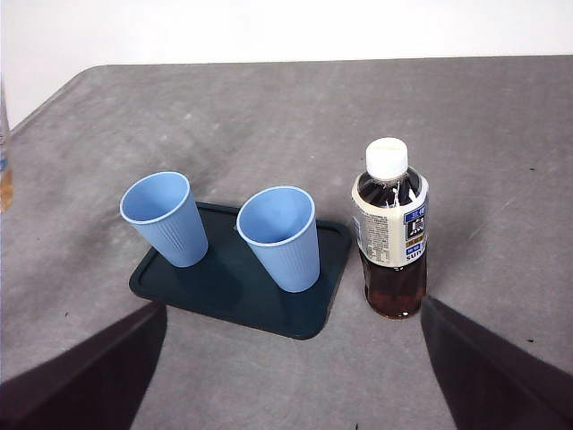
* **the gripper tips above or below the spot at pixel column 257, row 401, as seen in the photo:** above
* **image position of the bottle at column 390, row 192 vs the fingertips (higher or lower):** higher
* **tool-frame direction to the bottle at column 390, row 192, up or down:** down
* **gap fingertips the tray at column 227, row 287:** 0.386 meters
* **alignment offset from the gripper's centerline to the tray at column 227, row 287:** left: 0.081 meters, down: 0.191 meters
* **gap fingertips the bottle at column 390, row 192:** 0.204 meters
